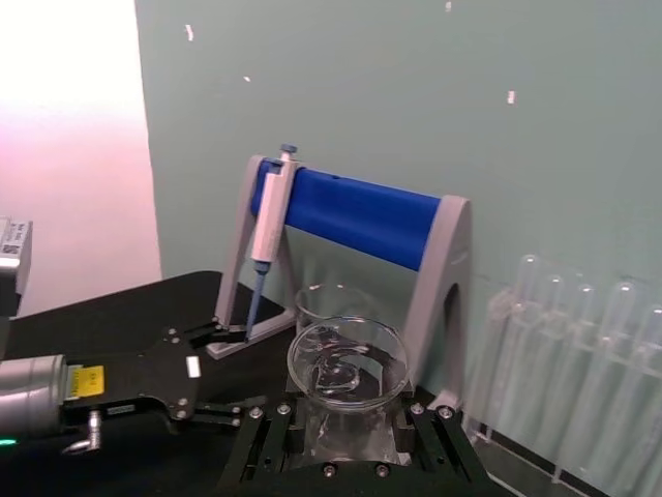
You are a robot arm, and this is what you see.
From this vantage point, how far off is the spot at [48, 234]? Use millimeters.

859

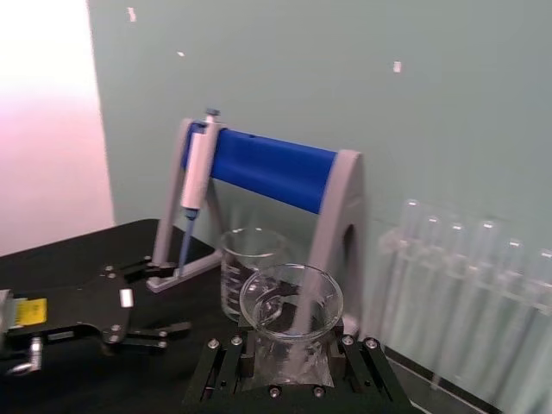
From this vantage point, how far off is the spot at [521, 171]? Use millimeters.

321

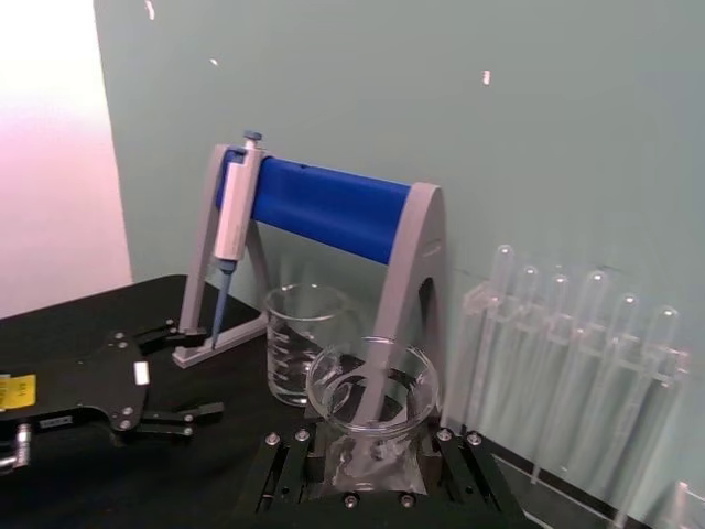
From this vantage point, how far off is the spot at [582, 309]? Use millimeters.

316

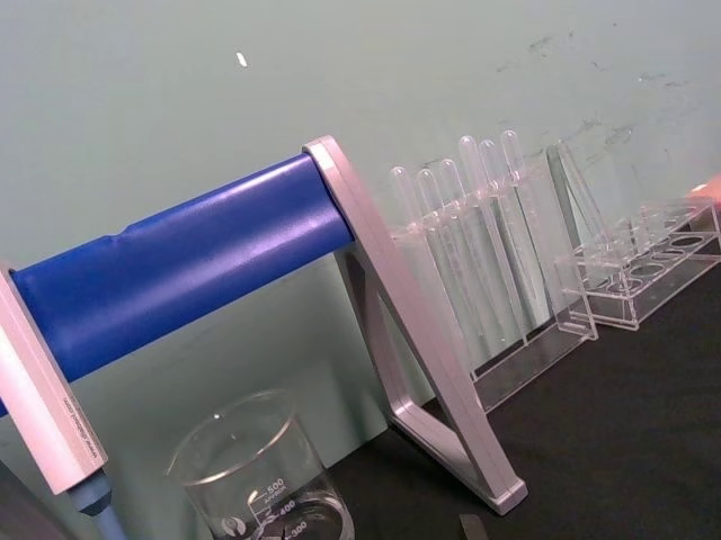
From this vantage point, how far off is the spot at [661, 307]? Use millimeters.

496

